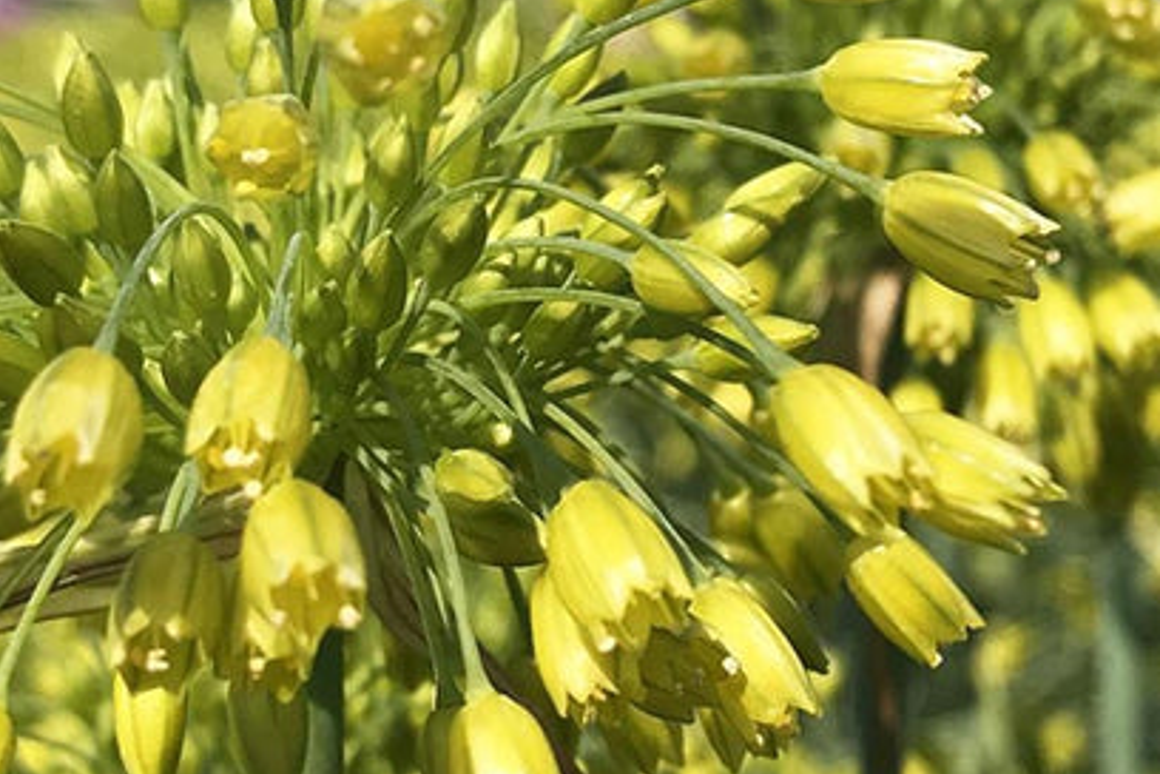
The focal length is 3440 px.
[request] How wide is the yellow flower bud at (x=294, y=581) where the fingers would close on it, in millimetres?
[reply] 6 mm.
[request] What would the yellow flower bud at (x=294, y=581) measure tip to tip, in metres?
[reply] 0.010 m.
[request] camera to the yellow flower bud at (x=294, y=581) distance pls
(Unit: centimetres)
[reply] 16.8 cm.
